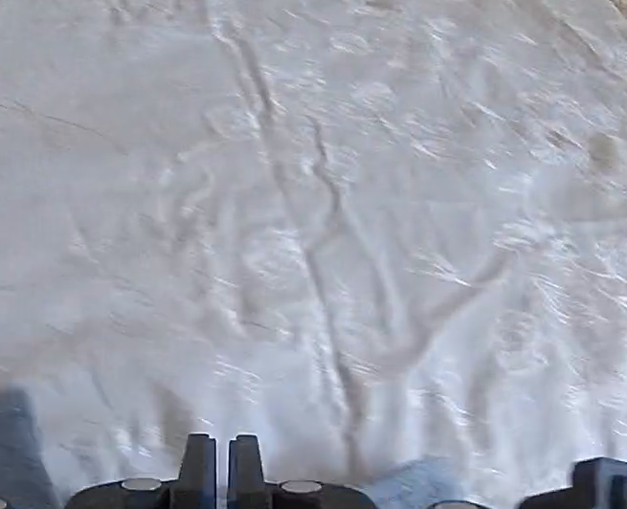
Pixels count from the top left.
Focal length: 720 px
Point column 284, row 86 from point column 482, row 332, distance in millimeters? Roughly is fine. Leave out the unit. -> 325
Compute the depth of point column 550, row 39 in camera coordinates. Measure in millimeters. Roughly is fine. Leave out the unit. -> 1003
From the camera's point of view, is point column 593, row 387 or point column 545, row 209 farther away? -> point column 545, row 209
Which has the larger distance to the camera, point column 486, row 13 or point column 482, row 332? -> point column 486, row 13
Check whether point column 284, row 86 lies at a greater depth than point column 541, row 337. -> yes
